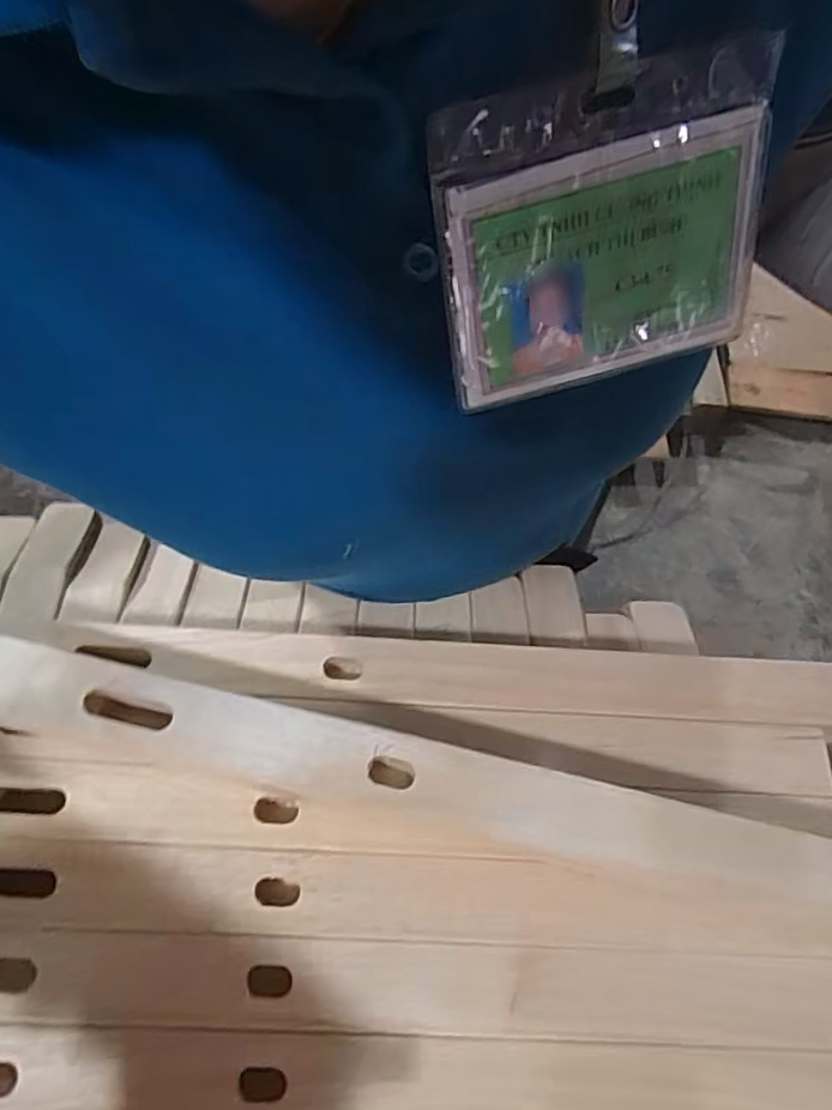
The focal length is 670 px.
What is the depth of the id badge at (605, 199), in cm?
19.7
